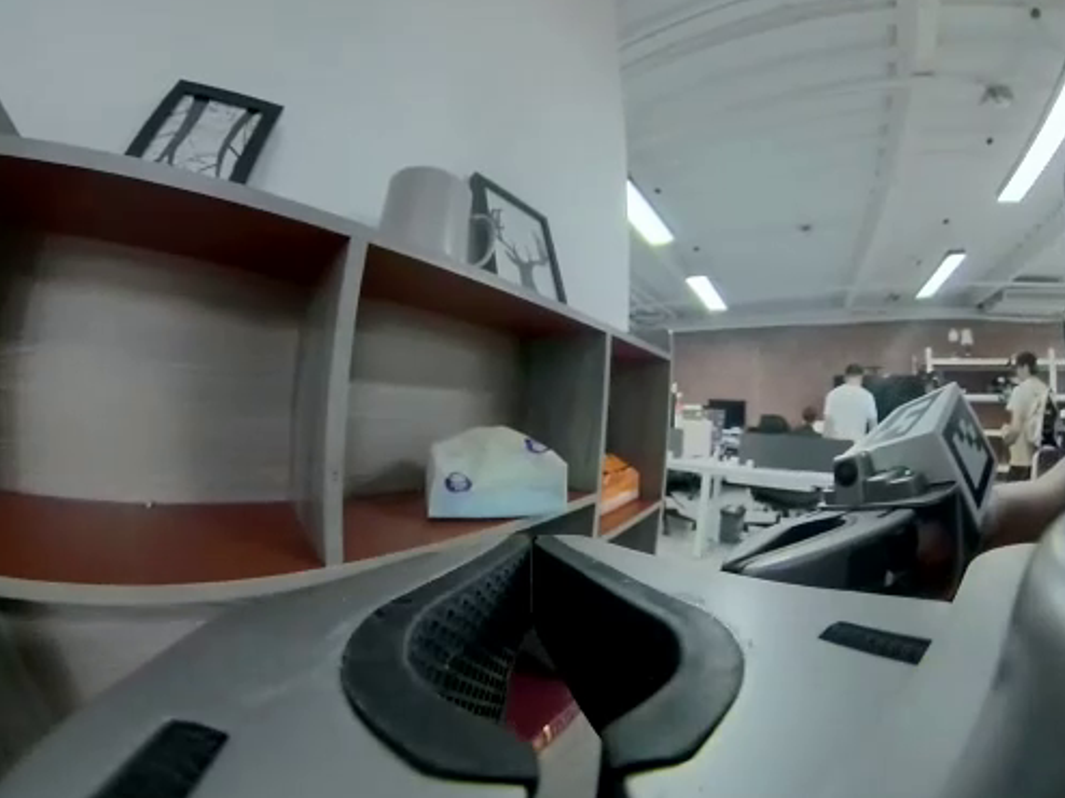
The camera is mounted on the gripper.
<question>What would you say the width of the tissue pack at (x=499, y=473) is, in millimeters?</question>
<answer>My estimate is 86 mm.</answer>
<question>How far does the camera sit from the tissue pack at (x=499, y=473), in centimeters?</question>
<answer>The camera is 28.2 cm from the tissue pack at (x=499, y=473).</answer>
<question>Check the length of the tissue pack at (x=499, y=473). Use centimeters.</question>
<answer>It comes to about 13.0 cm.</answer>
